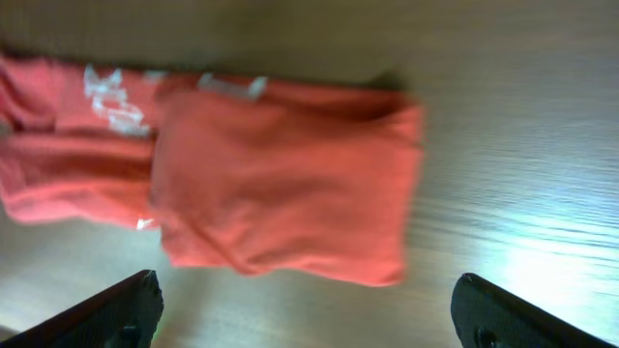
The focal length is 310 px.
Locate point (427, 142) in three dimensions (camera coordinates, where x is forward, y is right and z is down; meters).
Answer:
(0.215, 0.083, -0.021)

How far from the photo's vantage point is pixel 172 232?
0.903 ft

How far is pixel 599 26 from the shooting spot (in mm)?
163

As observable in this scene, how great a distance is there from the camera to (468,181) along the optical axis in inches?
8.57

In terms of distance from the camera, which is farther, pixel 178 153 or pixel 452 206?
pixel 178 153

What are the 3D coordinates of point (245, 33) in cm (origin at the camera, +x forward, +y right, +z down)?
(22.2, -4.4, -9.9)

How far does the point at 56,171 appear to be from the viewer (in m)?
0.328

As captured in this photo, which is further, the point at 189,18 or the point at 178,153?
the point at 178,153

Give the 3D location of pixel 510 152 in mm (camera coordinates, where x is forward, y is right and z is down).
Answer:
(201, 131, -13)

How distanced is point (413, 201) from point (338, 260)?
0.072 m

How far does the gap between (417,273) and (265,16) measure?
23.2 cm

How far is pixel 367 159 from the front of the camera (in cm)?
20.8

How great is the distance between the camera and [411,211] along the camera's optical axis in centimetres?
24.1

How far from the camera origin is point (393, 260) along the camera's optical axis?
24.4 cm

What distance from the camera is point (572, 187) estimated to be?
0.652ft

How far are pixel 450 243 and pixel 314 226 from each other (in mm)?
106

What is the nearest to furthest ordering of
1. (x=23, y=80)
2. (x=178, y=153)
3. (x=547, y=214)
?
(x=547, y=214) < (x=178, y=153) < (x=23, y=80)

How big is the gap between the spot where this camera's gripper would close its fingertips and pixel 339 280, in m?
0.213

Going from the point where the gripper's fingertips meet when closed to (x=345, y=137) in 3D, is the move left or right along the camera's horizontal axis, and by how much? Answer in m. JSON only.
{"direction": "right", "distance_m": 0.026}

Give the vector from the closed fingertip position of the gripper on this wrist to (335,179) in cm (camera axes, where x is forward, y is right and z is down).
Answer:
(12.3, 2.0, -3.0)

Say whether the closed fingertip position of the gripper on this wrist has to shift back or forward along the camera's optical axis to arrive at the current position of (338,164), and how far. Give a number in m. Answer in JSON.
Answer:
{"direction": "forward", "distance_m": 0.119}

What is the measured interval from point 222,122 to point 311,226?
0.331ft

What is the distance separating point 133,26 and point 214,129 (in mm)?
109

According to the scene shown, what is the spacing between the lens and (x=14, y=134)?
346 millimetres

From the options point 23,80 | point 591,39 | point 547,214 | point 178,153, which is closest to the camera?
point 591,39

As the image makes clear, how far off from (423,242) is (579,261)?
104 mm

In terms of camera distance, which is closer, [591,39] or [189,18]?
[591,39]
